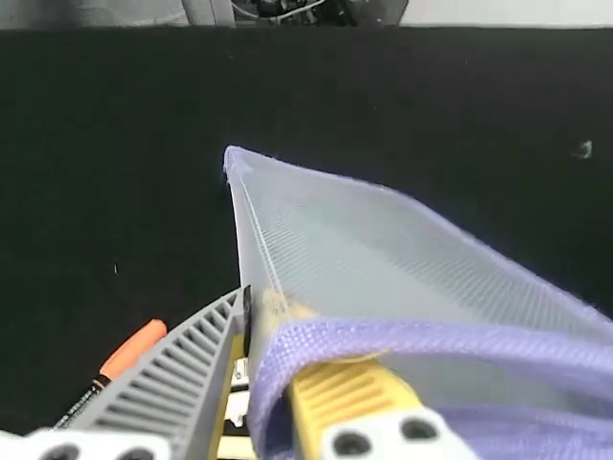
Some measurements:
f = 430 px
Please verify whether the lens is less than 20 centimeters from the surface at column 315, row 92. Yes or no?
no
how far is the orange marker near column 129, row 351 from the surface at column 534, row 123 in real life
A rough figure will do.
39 centimeters
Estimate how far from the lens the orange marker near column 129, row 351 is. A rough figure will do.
23 centimeters
